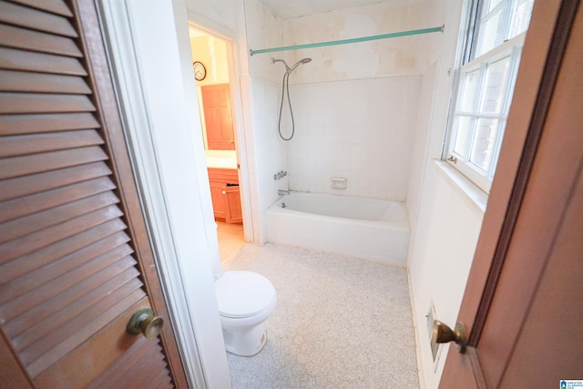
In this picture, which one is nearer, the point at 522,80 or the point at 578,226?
the point at 578,226

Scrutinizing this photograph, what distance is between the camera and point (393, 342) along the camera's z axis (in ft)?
5.10

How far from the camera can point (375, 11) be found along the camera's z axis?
2.35 metres

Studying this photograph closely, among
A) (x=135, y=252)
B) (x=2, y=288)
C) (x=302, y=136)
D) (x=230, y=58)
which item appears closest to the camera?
(x=2, y=288)

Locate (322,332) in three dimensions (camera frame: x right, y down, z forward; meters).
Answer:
(0.21, 0.96, 1.64)

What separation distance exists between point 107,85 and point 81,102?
7 centimetres

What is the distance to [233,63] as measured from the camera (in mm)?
2141

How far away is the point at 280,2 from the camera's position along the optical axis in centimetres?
225

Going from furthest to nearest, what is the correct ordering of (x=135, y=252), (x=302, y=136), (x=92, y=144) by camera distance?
(x=302, y=136) → (x=135, y=252) → (x=92, y=144)

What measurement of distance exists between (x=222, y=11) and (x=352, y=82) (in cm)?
150

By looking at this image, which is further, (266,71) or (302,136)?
(302,136)

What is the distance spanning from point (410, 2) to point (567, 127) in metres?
2.68

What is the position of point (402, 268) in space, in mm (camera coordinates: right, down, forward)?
(1082, 721, 2293)

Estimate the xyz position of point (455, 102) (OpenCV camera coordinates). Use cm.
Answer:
(98, -55, 141)

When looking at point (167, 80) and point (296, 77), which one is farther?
point (296, 77)

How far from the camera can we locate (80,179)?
47 cm

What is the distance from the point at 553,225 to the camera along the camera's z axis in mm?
343

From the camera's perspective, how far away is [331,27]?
2.54m

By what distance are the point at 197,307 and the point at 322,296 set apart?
1372 mm

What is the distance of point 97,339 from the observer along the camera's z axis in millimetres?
522

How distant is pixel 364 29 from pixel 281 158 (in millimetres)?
1643

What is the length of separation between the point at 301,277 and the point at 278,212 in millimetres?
771

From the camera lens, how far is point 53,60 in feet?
1.37
